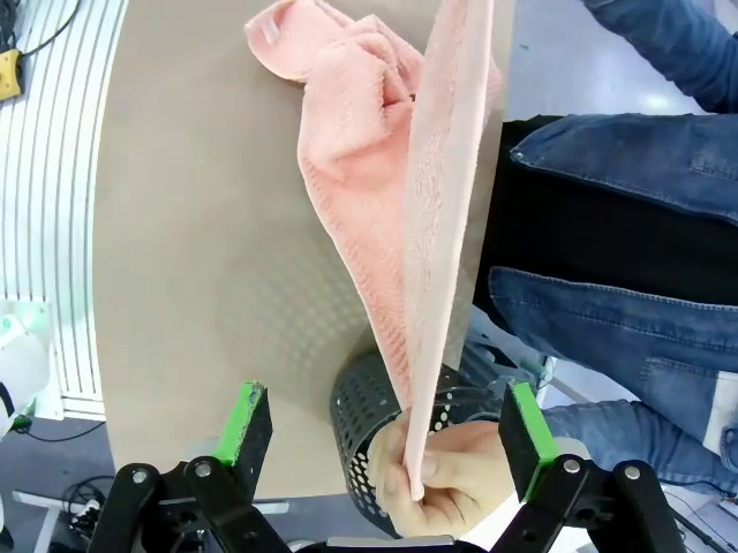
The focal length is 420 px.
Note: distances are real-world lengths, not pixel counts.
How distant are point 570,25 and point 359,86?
1829 mm

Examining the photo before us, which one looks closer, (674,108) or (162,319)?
(162,319)

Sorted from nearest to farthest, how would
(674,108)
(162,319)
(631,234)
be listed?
(631,234) → (162,319) → (674,108)

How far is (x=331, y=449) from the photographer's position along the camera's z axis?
680mm

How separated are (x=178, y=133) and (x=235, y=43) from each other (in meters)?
0.144

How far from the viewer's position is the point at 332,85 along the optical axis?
17.72 inches

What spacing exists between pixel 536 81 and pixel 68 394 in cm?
197.4

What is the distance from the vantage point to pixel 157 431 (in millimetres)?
573

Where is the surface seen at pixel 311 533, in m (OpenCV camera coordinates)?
(-0.296, 1.260, 1.832)

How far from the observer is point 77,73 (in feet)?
1.679

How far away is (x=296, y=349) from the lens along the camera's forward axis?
0.613 meters

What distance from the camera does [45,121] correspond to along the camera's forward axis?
1.683 feet

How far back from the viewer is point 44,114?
1.671ft

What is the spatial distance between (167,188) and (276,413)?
0.376m

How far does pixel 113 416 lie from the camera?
0.544 m

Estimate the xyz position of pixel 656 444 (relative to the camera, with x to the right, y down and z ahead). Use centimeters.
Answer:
(33.8, 18.9, 38.6)

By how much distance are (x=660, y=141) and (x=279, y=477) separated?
769 mm

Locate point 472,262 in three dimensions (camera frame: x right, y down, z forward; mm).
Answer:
(167, -37, 674)

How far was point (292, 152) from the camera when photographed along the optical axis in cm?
54.0

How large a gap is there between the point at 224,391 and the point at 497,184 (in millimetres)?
548

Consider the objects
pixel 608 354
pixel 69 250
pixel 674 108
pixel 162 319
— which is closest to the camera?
pixel 608 354

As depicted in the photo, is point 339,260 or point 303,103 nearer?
point 303,103
